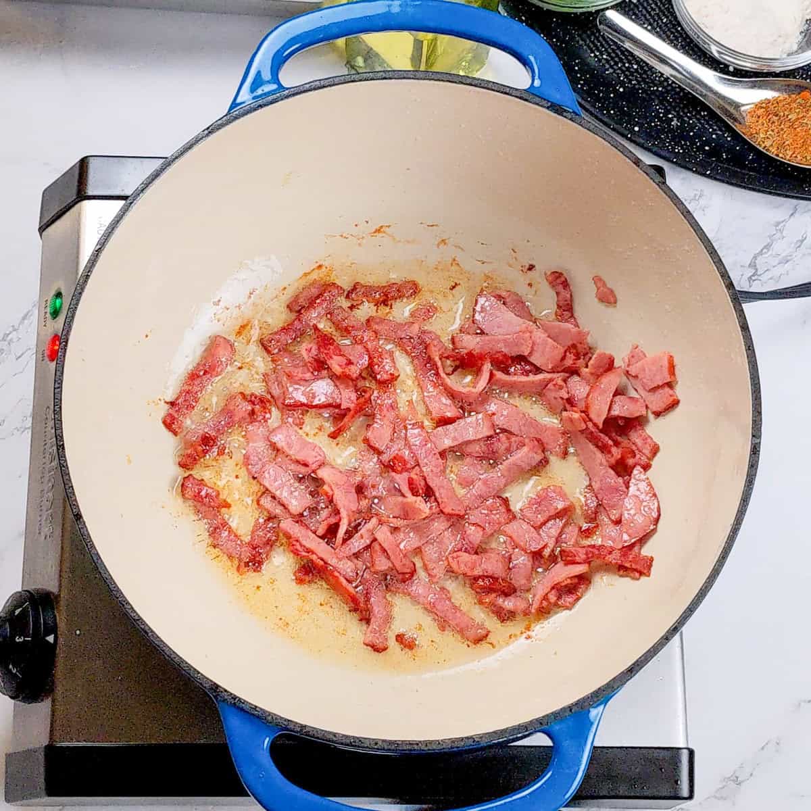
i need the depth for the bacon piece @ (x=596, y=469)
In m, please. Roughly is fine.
0.60 meters
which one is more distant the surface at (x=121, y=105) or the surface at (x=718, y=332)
The surface at (x=121, y=105)
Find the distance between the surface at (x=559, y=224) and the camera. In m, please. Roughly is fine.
0.61 meters
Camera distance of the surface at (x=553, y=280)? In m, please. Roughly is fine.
0.62 meters
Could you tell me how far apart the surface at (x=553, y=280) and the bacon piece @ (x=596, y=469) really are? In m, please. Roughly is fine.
0.09 meters
